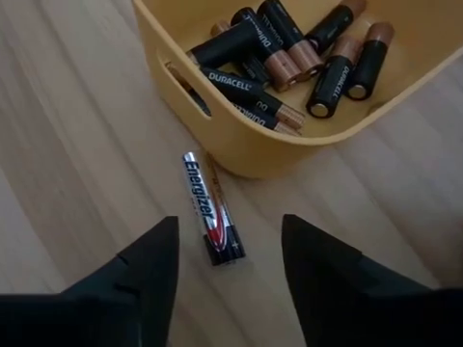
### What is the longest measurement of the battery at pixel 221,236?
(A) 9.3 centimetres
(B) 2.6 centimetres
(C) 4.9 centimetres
(C)

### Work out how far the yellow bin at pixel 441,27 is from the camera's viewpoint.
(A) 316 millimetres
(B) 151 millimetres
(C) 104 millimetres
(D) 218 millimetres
(B)

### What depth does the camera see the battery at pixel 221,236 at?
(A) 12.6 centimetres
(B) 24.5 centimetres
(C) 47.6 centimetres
(A)

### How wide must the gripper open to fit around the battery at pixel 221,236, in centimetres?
1.3 centimetres

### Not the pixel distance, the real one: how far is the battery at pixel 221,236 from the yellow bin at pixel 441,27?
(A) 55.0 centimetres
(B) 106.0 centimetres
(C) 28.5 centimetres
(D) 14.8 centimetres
(D)

